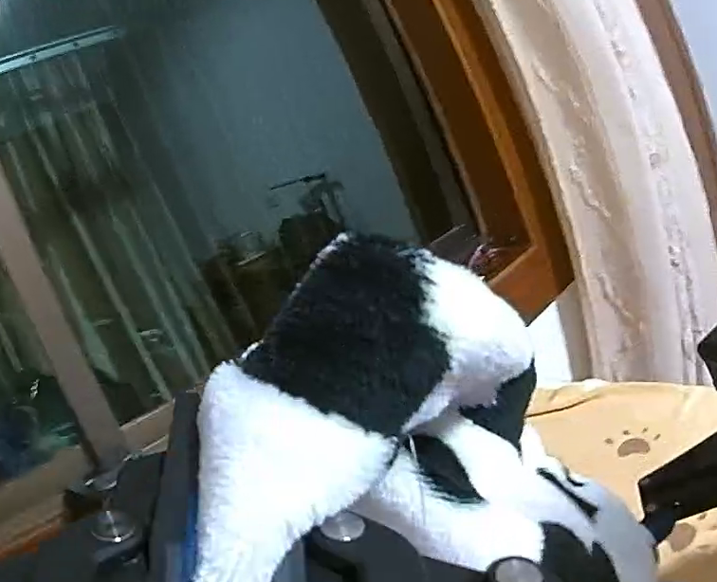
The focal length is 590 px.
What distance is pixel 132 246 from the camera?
2.252 feet

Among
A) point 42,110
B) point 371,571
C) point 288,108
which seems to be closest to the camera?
point 371,571

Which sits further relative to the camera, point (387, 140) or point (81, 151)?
point (387, 140)

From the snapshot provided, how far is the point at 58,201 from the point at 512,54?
774 mm

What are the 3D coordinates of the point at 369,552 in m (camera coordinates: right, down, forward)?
(0.003, 0.035, 0.074)

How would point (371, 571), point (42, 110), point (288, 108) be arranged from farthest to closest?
point (288, 108) → point (42, 110) → point (371, 571)

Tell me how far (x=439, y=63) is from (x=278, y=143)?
34.3 cm

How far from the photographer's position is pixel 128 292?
0.676 meters

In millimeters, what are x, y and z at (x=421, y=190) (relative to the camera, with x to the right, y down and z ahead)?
(114, -172, 1018)

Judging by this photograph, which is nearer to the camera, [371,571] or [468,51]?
[371,571]

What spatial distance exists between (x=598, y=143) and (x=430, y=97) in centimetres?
31.3

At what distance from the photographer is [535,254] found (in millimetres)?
952

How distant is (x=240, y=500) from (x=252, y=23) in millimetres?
891

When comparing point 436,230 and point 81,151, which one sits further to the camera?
point 436,230

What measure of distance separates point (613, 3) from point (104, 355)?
1.013 metres

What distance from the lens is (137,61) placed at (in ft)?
2.329

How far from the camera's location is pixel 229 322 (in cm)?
76.2

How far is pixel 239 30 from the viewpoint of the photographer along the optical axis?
0.819 m

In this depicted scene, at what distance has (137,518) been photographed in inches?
2.99

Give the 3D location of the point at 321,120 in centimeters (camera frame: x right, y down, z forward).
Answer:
(-5.2, -27.0, 90.6)

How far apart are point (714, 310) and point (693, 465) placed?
2.929ft

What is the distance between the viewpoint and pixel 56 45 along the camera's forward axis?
0.633 meters

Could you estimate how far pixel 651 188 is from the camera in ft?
3.032
